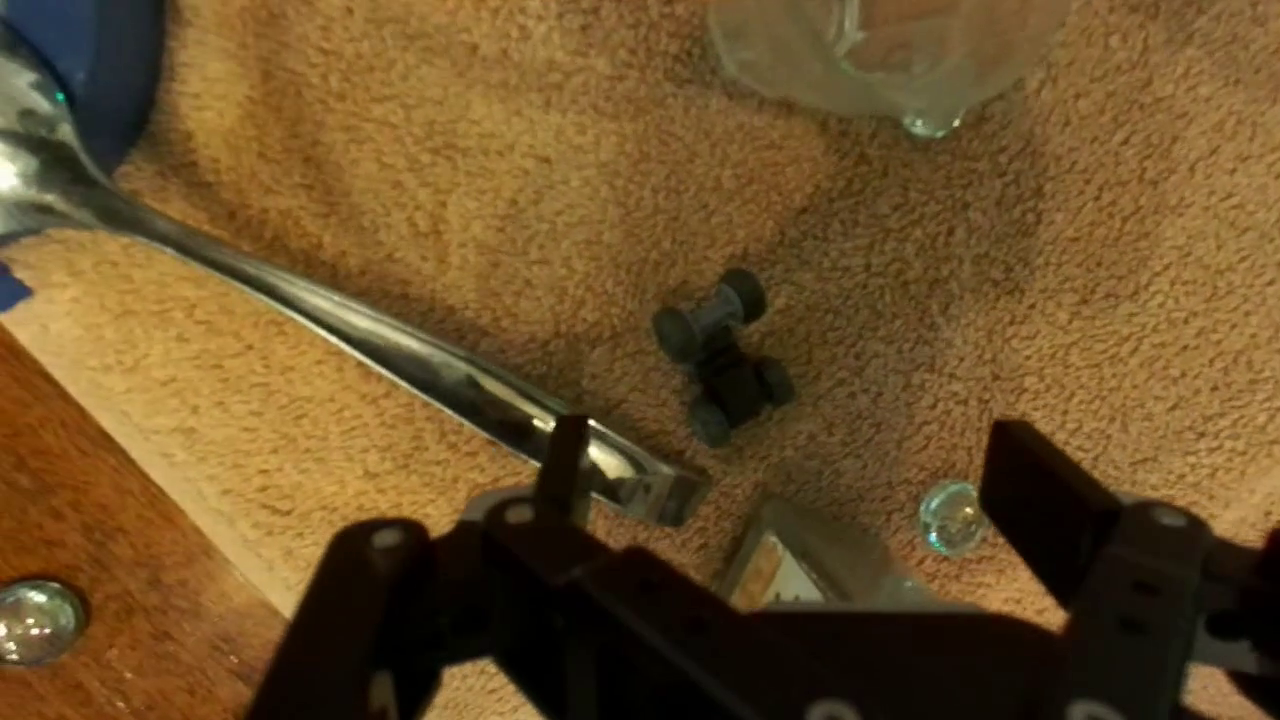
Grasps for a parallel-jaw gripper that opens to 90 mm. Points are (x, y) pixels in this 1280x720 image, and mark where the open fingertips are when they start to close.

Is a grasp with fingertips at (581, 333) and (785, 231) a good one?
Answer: No

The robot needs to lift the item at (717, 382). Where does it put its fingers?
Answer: [[608, 413], [844, 338]]

